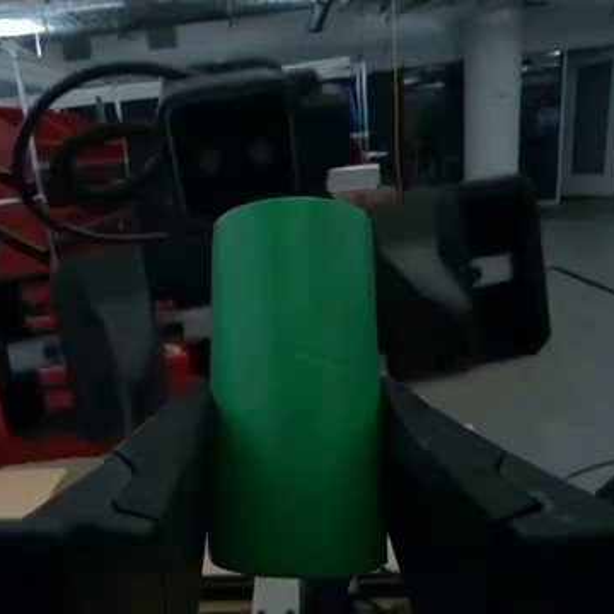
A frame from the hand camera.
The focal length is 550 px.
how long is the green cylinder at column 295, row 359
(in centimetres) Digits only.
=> 6.0
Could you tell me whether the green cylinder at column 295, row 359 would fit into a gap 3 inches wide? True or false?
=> True.
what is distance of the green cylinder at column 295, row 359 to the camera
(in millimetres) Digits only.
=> 89
